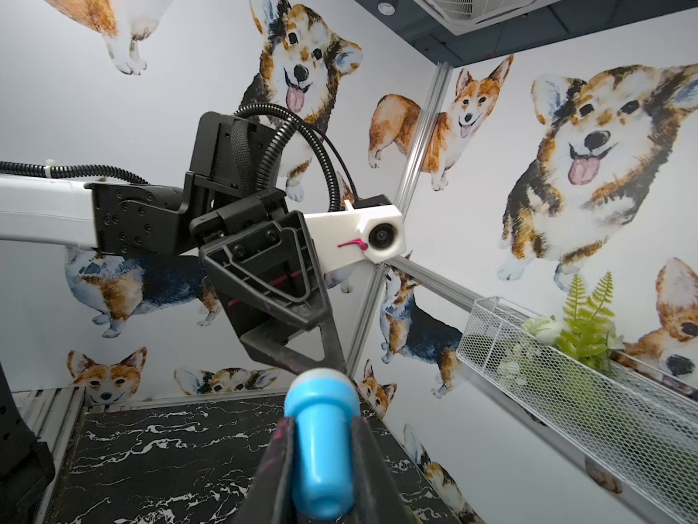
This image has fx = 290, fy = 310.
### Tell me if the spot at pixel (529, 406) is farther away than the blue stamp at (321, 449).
Yes.

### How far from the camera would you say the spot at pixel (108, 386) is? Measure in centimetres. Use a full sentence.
Along the camera's viewing axis, the spot at pixel (108, 386) is 64.4 cm out.

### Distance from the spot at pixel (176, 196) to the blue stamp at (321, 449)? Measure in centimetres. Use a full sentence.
Taking depth into account, the blue stamp at (321, 449) and the spot at pixel (176, 196) are 24.2 cm apart.

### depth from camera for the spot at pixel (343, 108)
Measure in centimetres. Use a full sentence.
In this image, the depth of the spot at pixel (343, 108) is roughly 71.3 cm.

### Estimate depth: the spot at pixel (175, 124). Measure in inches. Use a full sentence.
The spot at pixel (175, 124) lies at roughly 21.8 in from the camera.

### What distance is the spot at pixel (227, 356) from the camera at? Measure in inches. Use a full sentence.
The range from the camera to the spot at pixel (227, 356) is 30.2 in.

